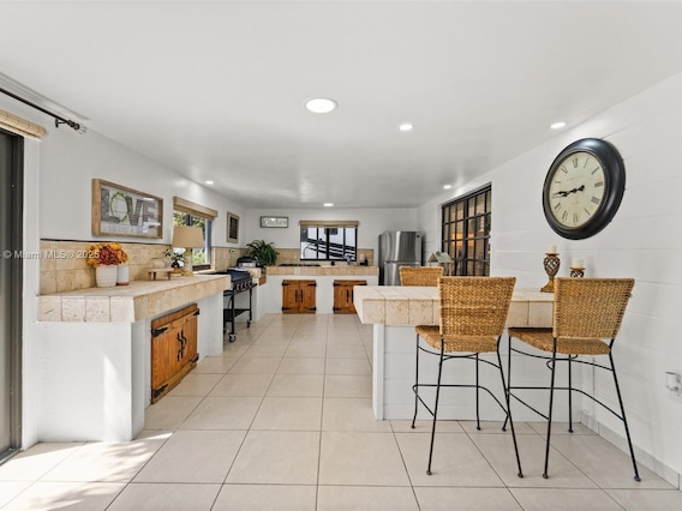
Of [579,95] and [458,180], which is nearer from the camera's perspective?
[579,95]

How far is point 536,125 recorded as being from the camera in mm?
2484

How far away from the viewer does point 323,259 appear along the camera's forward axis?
23.8ft

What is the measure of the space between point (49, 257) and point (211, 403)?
1567mm

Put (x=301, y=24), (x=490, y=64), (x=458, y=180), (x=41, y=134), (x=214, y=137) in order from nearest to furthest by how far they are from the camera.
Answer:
(x=301, y=24)
(x=490, y=64)
(x=41, y=134)
(x=214, y=137)
(x=458, y=180)

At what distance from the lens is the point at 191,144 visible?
9.35 ft

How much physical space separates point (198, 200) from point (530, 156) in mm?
3958

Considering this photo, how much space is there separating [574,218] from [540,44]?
56.6 inches

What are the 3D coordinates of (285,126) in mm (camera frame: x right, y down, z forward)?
(-424, -973, 2469)

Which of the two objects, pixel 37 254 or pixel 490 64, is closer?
pixel 490 64

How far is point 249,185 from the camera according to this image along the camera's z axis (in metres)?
4.59

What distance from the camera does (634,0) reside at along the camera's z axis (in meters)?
1.27

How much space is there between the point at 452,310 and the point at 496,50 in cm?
130

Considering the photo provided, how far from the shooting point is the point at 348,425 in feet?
7.68

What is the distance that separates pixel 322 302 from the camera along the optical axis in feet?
21.1

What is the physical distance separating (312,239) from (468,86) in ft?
18.2

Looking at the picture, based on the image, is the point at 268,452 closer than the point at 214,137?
Yes

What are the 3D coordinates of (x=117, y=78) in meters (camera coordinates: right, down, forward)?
(-1.22, -0.97, 1.75)

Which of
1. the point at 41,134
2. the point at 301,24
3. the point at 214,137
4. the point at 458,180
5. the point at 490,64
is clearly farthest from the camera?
the point at 458,180

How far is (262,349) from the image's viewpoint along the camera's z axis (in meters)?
4.05

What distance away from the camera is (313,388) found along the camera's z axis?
295cm

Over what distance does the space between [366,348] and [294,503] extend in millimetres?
2651

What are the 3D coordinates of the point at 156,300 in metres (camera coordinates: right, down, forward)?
(-1.33, 0.32, 2.33)
